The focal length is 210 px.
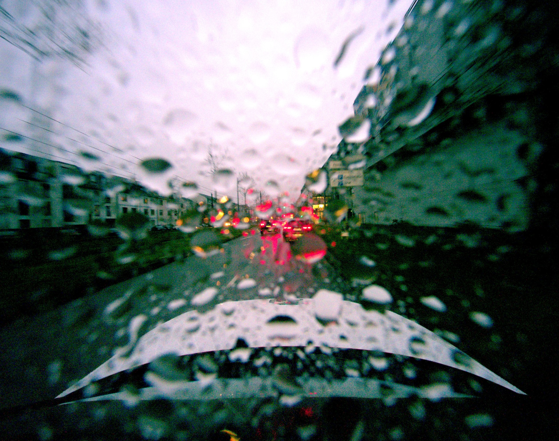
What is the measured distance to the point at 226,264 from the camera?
7216 mm

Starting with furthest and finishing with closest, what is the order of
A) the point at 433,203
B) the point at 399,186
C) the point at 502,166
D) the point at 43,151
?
the point at 399,186 > the point at 433,203 > the point at 502,166 > the point at 43,151

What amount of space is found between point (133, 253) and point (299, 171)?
930 centimetres

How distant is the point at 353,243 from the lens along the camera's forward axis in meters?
10.3

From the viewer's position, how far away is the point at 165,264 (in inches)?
291

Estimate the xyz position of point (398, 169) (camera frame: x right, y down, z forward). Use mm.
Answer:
(14613, -6217, 26475)

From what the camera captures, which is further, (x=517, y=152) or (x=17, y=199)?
(x=17, y=199)

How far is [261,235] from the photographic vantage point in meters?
21.3

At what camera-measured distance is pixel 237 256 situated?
28.4ft

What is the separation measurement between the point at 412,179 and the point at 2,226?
52548 millimetres

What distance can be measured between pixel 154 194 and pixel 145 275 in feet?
218

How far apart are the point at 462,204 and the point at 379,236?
10.6 metres

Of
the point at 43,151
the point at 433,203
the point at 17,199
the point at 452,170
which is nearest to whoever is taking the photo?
the point at 43,151

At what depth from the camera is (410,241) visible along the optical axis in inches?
403

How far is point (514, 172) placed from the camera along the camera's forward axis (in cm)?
1321

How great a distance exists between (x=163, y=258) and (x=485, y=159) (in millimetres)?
21232

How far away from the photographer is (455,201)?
1788 centimetres

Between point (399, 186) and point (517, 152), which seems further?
point (399, 186)

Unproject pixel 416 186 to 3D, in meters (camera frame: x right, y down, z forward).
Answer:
(14.69, -3.60, 23.11)

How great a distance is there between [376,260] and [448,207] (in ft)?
56.5

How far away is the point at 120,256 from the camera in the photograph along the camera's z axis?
842 cm

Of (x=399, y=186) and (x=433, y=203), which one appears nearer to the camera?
(x=433, y=203)

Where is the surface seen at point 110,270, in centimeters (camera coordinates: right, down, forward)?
(-490, 144, 595)
